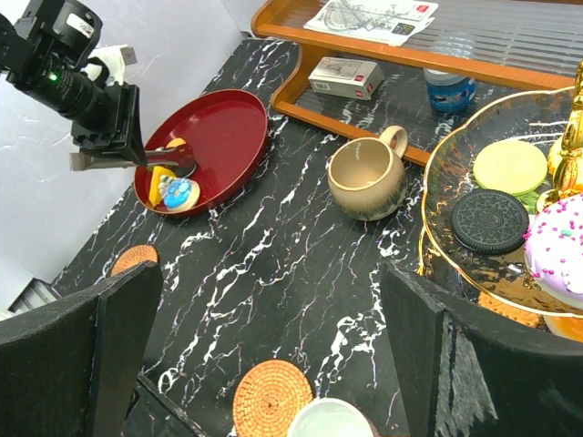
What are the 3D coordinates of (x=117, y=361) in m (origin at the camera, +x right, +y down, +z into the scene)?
(-0.049, 0.040, 0.109)

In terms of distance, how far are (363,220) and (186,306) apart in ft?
0.986

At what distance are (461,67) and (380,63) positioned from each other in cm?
25.6

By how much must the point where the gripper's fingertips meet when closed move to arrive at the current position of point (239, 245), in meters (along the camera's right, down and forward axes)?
(-0.074, 0.024, 0.480)

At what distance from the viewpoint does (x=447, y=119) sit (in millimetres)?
593

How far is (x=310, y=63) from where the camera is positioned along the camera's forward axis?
73.3cm

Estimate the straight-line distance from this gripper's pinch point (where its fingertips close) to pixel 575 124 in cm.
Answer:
14.8

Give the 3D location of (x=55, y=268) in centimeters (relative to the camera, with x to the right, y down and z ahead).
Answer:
(-49.4, 10.4, 81.4)

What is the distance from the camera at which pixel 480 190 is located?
0.258 meters

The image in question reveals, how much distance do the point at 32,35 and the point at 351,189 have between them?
0.394m

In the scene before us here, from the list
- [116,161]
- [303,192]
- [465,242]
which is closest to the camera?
[465,242]

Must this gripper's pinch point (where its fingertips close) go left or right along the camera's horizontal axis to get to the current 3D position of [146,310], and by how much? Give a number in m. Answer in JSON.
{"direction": "left", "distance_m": 0.040}

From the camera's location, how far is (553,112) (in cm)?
26.2

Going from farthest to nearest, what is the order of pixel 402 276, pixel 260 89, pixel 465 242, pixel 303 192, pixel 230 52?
1. pixel 230 52
2. pixel 260 89
3. pixel 303 192
4. pixel 465 242
5. pixel 402 276

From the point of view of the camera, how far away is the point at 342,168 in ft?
1.755

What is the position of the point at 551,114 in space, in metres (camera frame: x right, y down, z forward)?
(0.173, -0.069, 0.263)

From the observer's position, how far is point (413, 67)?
678 millimetres

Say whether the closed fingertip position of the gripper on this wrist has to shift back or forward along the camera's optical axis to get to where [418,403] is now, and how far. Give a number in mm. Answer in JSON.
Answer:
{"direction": "back", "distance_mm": 41}

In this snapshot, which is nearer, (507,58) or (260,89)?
(507,58)

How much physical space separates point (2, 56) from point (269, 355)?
44.7 centimetres

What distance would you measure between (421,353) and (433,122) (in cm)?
55.9

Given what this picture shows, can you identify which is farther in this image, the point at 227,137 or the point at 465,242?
the point at 227,137

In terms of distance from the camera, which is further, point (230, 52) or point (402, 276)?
point (230, 52)

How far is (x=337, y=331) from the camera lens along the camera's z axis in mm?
493

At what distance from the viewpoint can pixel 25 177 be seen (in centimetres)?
72.1

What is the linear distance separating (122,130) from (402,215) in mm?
397

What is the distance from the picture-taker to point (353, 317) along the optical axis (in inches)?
19.49
